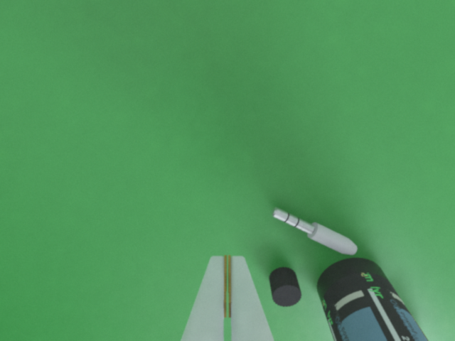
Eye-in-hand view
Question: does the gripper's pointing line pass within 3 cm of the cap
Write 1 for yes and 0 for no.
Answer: 0

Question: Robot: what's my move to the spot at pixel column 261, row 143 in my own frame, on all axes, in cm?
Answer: About 2.0 cm to the right, 4.4 cm up and 5.0 cm forward.

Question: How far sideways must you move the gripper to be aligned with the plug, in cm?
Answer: 5.7 cm to the right, more or less.

